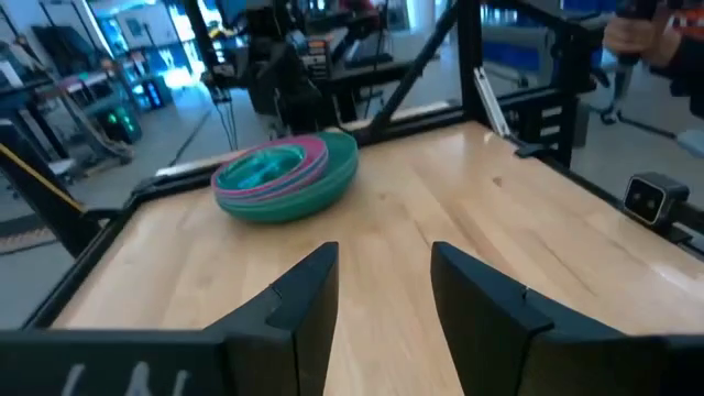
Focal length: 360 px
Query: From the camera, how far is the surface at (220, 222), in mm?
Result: 590mm
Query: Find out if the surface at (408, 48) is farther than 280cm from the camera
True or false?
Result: False
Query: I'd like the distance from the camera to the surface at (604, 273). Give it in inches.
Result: 13.7in
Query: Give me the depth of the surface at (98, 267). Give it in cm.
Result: 54.5cm
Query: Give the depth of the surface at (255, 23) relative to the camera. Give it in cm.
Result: 49.4cm
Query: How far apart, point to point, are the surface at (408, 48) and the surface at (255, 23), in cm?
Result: 93.5cm
